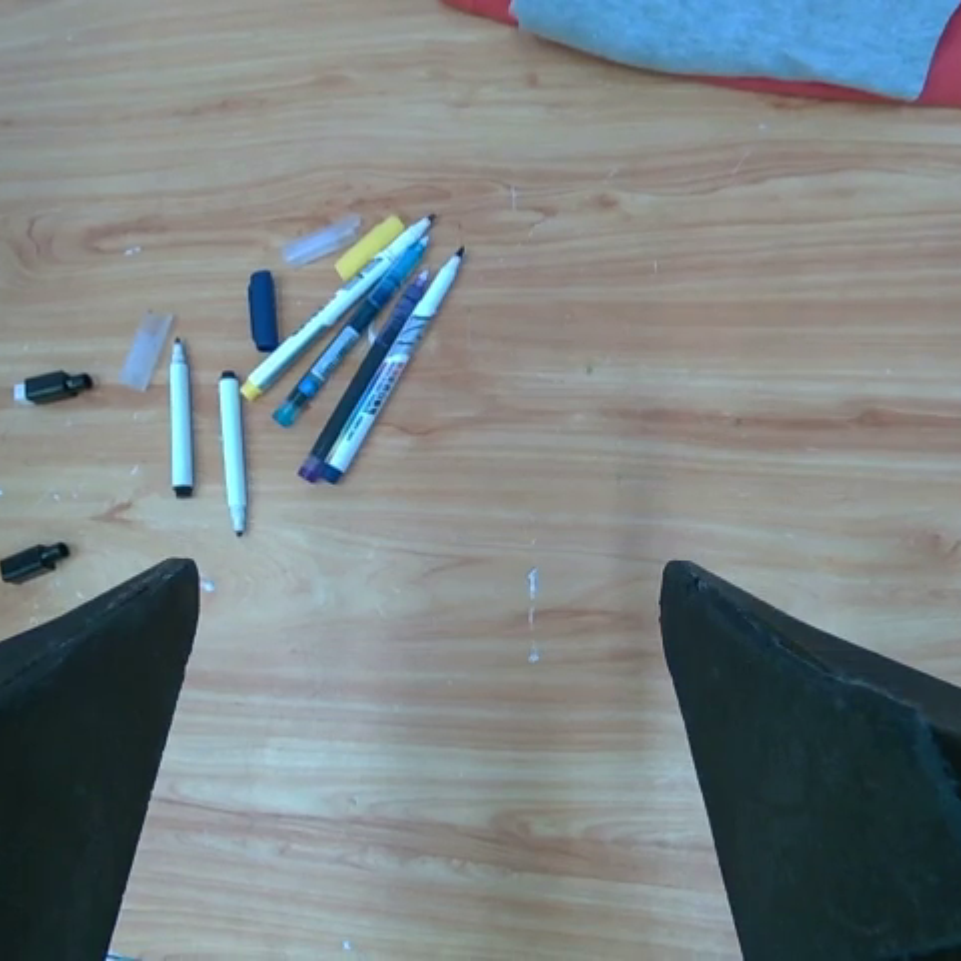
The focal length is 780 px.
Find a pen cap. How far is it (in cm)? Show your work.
Location: (53, 387)
Opposite edges: (14, 396), (92, 377)
Apparent size = sqrt((92 - 14)**2 + (396 - 377)**2) = 80 px
Physical size ~ 4.4 cm
Depth = focal length * physical size / apparent size = 780 * 4.4 / 80 = 42.9 cm
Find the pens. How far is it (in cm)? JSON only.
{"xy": [393, 363], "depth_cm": 37.7}
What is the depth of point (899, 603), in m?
0.321
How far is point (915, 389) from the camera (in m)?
0.338
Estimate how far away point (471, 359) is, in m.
0.381
